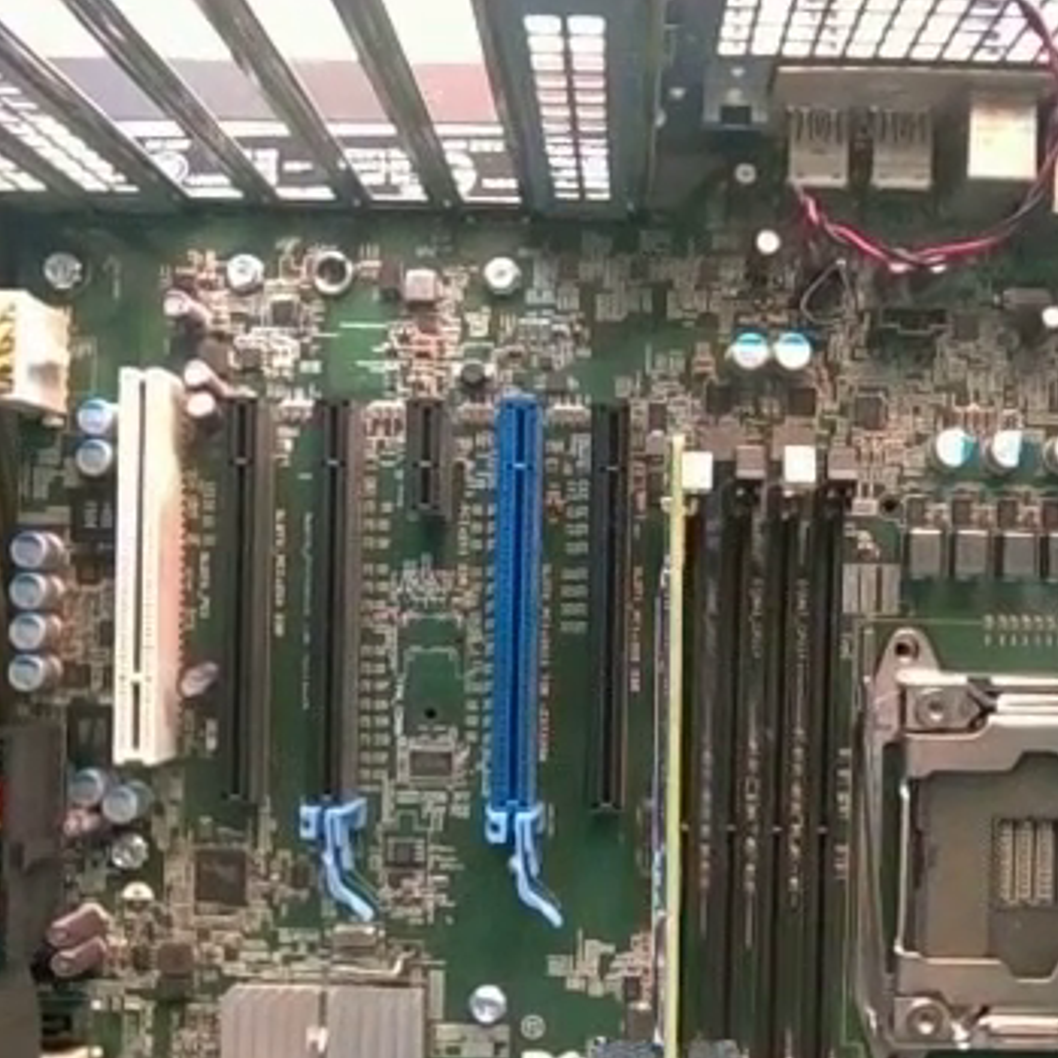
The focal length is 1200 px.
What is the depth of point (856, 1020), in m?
0.270
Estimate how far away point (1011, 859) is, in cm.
26.9
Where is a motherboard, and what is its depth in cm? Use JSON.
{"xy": [813, 719], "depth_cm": 26.9}
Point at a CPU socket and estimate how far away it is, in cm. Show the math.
Pixel: (1029, 889)
Opposite edges: (1030, 1049), (1034, 676)
Size in the image = sqrt((1034 - 1030)^2 + (1049 - 676)^2) = 373 px
True size: about 8.4 cm
Distance from the camera = focal length * true size / size in the image = 1200 * 8.4 / 373 = 27.0 cm
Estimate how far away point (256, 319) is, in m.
0.272
